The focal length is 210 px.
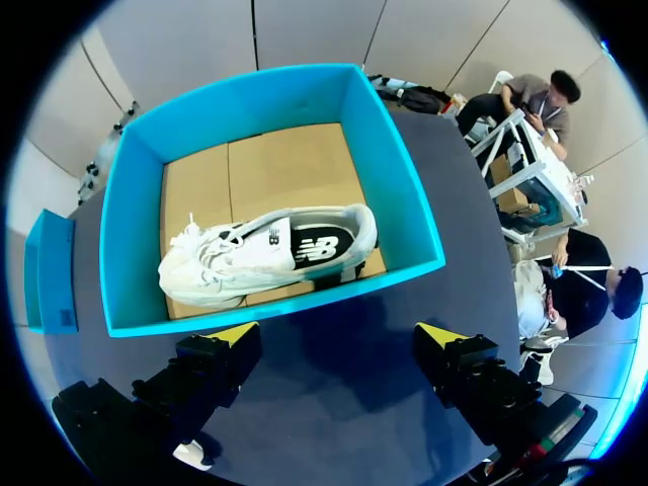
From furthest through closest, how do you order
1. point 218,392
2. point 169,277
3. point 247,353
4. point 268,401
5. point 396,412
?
1. point 396,412
2. point 268,401
3. point 169,277
4. point 247,353
5. point 218,392

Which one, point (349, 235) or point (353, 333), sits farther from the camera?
point (353, 333)

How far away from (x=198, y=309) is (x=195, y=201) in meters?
0.171

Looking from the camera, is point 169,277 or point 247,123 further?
point 247,123

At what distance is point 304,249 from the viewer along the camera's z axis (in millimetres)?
260

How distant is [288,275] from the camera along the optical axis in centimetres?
19.1

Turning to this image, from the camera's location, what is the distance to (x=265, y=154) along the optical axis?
320 millimetres

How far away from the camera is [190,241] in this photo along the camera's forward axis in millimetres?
194

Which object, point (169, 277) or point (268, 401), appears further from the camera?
point (268, 401)

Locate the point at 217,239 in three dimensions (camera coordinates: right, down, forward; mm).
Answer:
(-129, -10, 202)

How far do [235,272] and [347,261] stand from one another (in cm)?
11.1

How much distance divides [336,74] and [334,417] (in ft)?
1.722

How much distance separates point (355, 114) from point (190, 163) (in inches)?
11.66

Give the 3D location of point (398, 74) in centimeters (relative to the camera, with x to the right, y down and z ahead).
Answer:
(51.1, -148.1, 130.3)

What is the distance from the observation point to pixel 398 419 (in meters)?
0.275

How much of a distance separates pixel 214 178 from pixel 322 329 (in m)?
0.296

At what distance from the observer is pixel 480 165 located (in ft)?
3.542

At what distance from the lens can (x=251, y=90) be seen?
0.731ft

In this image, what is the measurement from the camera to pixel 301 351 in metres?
0.279

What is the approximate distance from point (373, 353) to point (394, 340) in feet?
0.128

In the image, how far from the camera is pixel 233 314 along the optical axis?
14.8 cm

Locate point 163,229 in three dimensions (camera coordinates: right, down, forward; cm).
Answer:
(-29.4, -3.4, 27.0)

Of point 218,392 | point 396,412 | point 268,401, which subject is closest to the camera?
point 218,392
